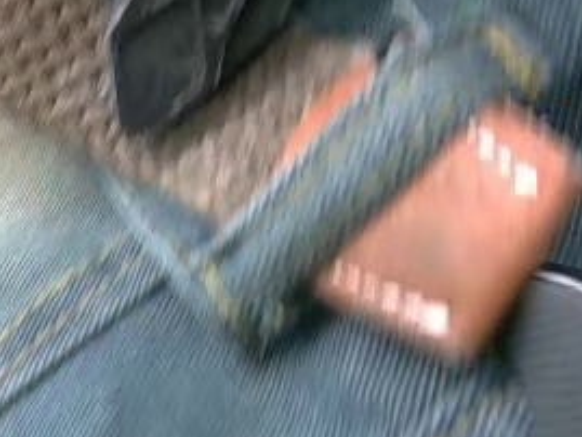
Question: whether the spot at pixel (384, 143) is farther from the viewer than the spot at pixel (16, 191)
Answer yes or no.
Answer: no

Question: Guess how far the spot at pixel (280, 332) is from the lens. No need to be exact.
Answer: about 11cm

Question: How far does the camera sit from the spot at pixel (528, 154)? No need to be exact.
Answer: about 10cm

